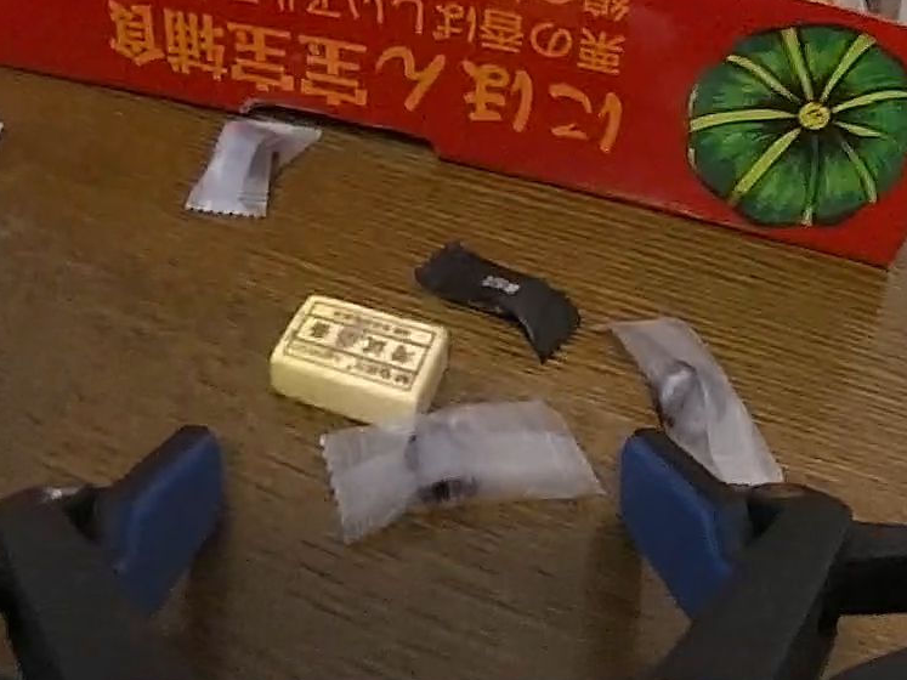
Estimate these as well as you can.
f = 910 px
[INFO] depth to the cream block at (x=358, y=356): 17.8 centimetres
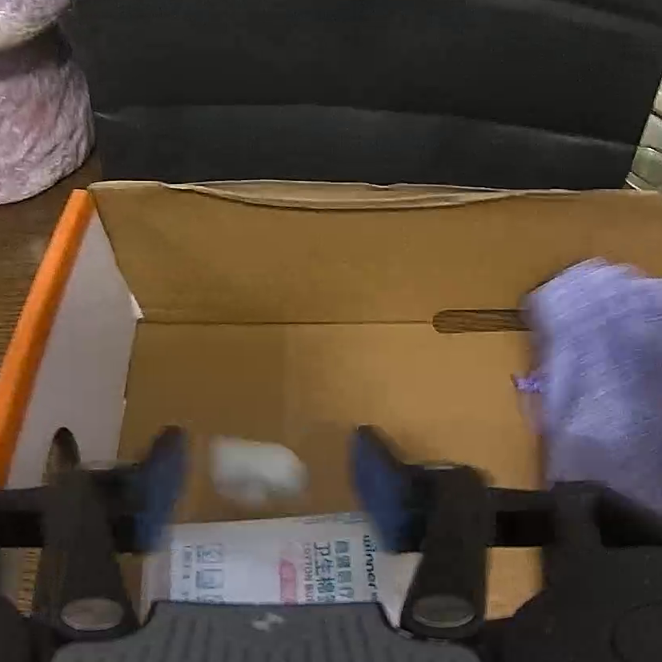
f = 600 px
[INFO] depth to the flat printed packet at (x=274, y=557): 13.8 centimetres
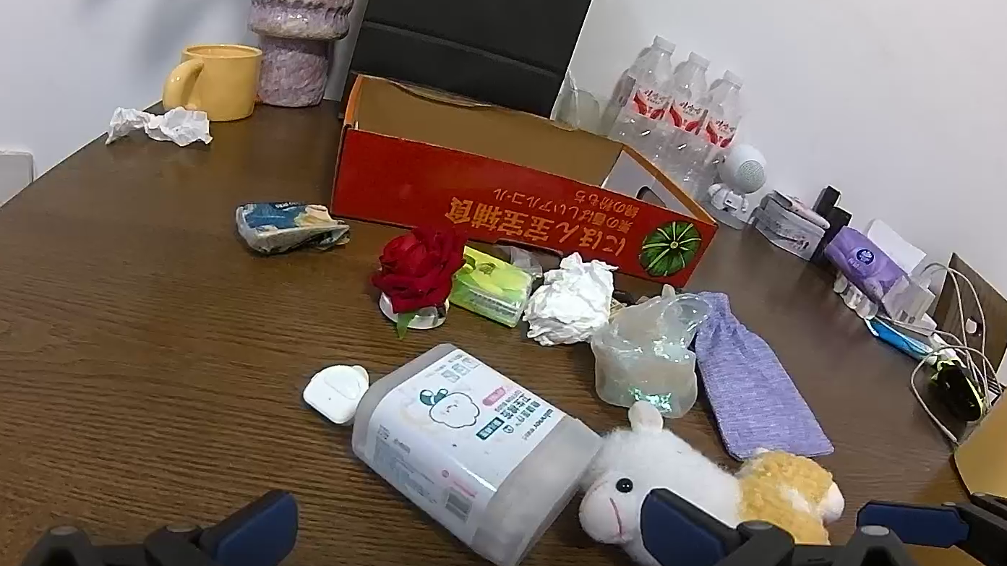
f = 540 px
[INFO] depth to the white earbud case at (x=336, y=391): 23.4 centimetres
